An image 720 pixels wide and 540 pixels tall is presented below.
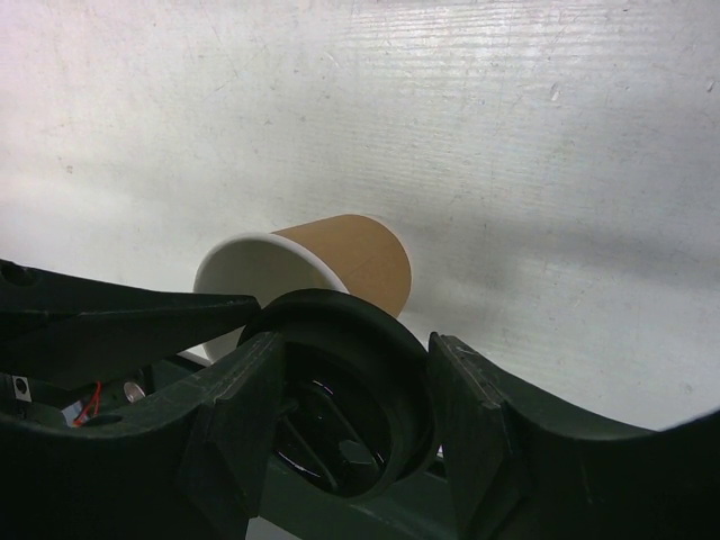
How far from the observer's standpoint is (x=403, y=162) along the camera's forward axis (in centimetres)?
22.8

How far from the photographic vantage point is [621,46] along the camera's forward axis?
0.562ft

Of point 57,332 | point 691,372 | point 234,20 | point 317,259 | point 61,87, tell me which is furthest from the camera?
point 61,87

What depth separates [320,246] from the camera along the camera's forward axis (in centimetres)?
17.7

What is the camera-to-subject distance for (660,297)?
0.194m

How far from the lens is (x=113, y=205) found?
0.348 meters

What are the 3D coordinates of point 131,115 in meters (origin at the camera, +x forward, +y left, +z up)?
(0.306, 0.158, 0.107)

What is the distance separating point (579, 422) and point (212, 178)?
269 millimetres

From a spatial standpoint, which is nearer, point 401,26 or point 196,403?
point 196,403

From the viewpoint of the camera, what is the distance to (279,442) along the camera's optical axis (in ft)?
0.545

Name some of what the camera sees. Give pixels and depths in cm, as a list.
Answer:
- kraft cup (351,252): 19.2 cm
- black lid (338,422): 15.1 cm

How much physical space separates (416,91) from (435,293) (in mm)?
105

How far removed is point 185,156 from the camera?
296 mm

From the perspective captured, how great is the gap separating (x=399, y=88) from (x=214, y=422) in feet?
0.604

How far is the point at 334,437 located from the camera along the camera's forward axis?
156 millimetres

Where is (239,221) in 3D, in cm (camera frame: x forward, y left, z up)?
(29.2, 7.8, 3.1)

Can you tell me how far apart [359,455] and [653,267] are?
14.9 centimetres

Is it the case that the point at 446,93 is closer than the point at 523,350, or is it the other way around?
the point at 446,93
